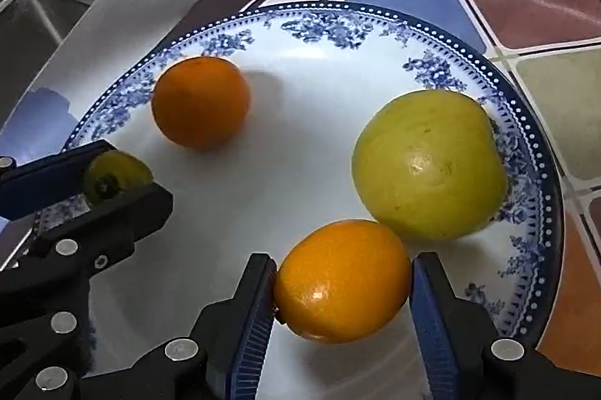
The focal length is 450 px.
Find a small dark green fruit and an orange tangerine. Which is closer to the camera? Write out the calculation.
Small dark green fruit: pixel (112, 176), depth: about 14.8 cm
Orange tangerine: pixel (200, 103), depth: about 17.1 cm
Compare the depths: 14.8 < 17.1
Closer: small dark green fruit
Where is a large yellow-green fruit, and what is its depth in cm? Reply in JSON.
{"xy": [429, 165], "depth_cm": 12.7}
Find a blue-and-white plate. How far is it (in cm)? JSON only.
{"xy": [526, 168], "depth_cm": 15.4}
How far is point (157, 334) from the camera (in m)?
0.146
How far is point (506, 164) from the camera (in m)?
0.159
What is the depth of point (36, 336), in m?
0.079
